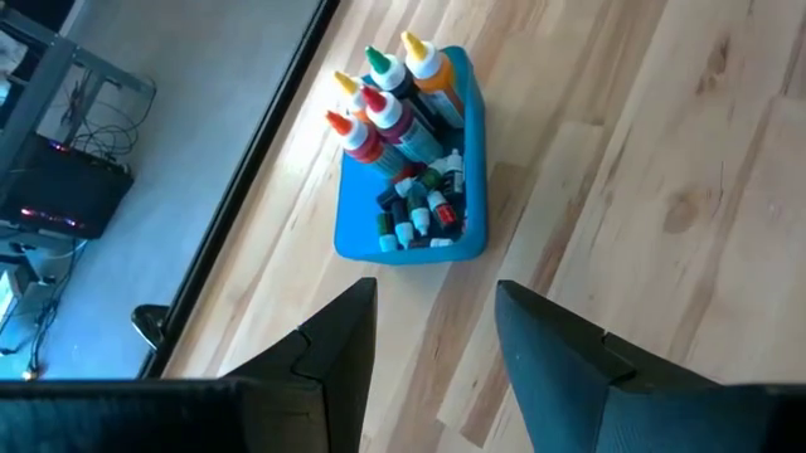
Input: How far is the small bottle at (x=430, y=63) from the end of the gripper fingers? Use mm.
Output: 268 mm away.
